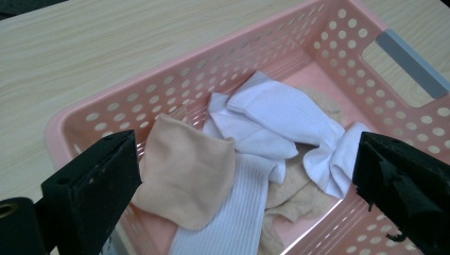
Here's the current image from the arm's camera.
In a top-bottom mirrored copy of this photo, which side shows the grey handle, left or right?
A: right B: left
A: right
Would it be wrong to deny that the grey handle is to the right of the beige sock at column 188, row 162, from the camera's perspective?
A: no B: yes
B: yes
Would pulling the beige sock at column 188, row 162 toward the bundled white sock at column 272, row 103 mean dragging it to the left in the image?
A: yes B: no
B: no
If each object's y is its pixel distance from the top edge of the image, which is nearer zero, the bundled white sock at column 272, row 103 or the beige sock at column 188, row 162?
A: the beige sock B: the bundled white sock
B: the bundled white sock
